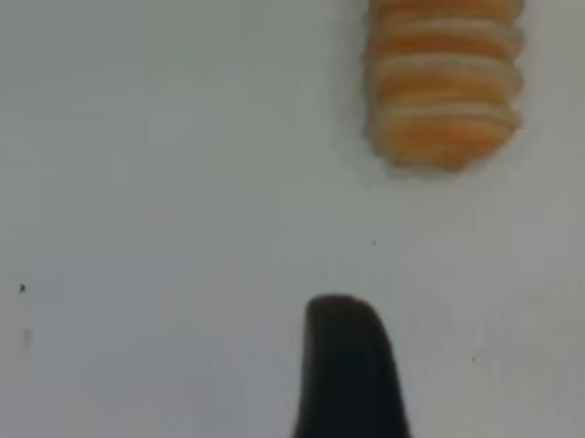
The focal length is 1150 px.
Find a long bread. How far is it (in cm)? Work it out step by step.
Location: (444, 12)
Edges: (369, 7), (519, 14)
Size in pixels = sqrt((519 - 369)^2 + (14 - 7)^2) = 150 px
Actual size ≈ 6.3 cm
Depth = focal length * actual size / size in pixels = 1150 * 6.3 / 150 = 48.3 cm
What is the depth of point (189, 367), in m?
0.485
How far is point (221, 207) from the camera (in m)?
0.507
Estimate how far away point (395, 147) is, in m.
0.480
